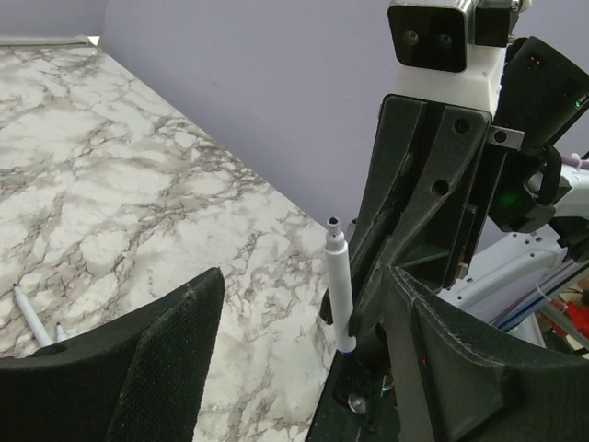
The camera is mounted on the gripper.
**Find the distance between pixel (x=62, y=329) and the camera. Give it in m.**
Looks like 0.401m.

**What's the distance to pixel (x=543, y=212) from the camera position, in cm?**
30.6cm from the camera.

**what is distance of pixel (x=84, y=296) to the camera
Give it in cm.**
The depth is 44.3cm.

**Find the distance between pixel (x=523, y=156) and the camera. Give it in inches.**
Around 11.3in.

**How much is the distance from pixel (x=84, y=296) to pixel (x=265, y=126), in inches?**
Around 20.0in, point to point.

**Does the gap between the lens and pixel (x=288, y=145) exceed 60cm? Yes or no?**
Yes

